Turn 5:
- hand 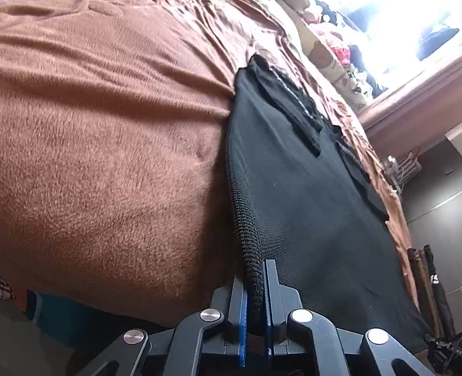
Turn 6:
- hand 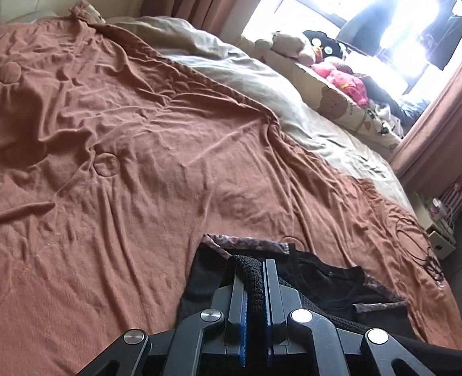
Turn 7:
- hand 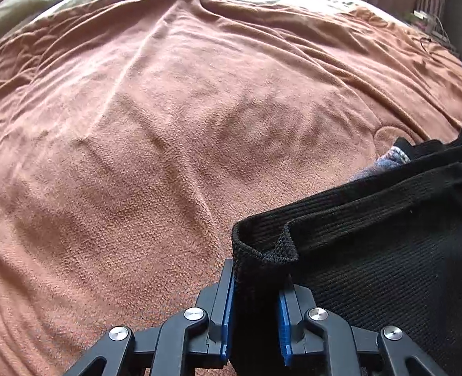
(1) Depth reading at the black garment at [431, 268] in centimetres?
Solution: 11.6 cm
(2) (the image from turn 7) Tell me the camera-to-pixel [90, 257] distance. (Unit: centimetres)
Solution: 12.7 cm
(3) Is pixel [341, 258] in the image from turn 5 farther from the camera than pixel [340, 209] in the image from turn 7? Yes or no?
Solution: yes
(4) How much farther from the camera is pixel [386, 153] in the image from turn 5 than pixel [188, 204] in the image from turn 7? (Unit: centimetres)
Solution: 174.9 cm
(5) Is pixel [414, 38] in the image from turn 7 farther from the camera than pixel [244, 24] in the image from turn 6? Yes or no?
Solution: no
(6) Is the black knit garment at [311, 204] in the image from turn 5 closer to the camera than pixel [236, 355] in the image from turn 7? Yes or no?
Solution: no
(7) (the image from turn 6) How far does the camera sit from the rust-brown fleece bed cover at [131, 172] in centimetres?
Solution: 42.1 cm
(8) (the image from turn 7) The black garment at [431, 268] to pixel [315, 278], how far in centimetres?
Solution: 8.7 cm
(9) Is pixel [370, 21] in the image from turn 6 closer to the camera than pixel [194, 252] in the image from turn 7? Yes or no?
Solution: no
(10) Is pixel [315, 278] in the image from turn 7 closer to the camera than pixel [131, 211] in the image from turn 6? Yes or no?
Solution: yes
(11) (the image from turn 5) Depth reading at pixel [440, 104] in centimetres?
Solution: 144.8 cm
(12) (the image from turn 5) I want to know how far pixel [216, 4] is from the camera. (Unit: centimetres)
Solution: 56.4 cm
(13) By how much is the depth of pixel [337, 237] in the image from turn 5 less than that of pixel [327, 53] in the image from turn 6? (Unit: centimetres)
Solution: 138.4 cm
